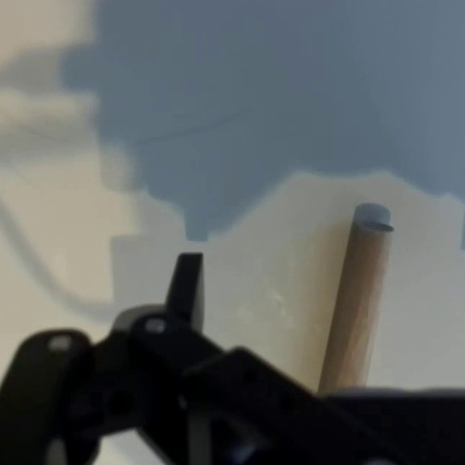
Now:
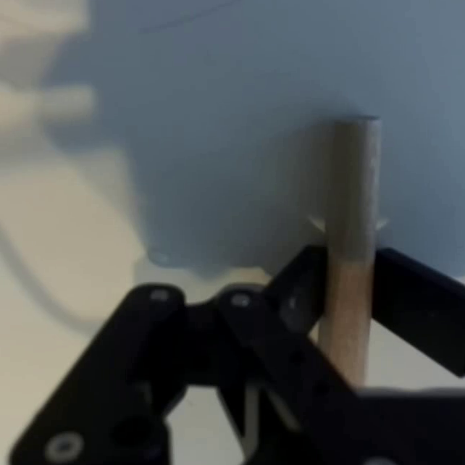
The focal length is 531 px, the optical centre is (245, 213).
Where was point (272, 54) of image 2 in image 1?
[241, 173]
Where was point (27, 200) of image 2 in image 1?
[29, 278]
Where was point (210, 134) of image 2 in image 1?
[187, 232]
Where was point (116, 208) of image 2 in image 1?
[105, 288]
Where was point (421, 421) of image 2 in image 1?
on the gripper
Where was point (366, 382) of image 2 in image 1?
on the gripper
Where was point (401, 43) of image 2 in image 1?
[345, 171]
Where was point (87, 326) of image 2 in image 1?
hidden
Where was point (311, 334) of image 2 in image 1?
on the gripper
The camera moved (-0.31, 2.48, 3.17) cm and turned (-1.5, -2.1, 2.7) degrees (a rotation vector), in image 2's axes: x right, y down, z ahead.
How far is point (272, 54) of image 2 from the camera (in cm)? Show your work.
Match in image 1: (241, 173)
Lens distortion: small
With the camera's turn undone = (241, 173) rotated by (1.5, 2.1, -2.7) degrees = (258, 159)
Parallax in y = 159 − 54 = 105 px
Pixels from centre = 159 − 213 = -54 px
Depth = (focal length × move down − pixels from centre × move ahead) / parallax = (531 × 2.48 − (-54) × 3.17) / 105 = (1316.88 − (-171.18)) / 105 = 1488.06 / 105 = 14.2 cm
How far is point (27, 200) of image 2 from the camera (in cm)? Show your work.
Match in image 1: (29, 278)
Lens distortion: small
With the camera's turn undone = (29, 278) rotated by (1.5, 2.1, -2.7) degrees = (55, 273)
Parallax in y = 273 − 200 = 73 px
Pixels from centre = 273 − 213 = 60 px
Depth = (focal length × move down − pixels from centre × move ahead) / parallax = (531 × 2.48 − 60 × 3.17) / 73 = (1316.88 − 190.2) / 73 = 1126.68 / 73 = 15.4 cm
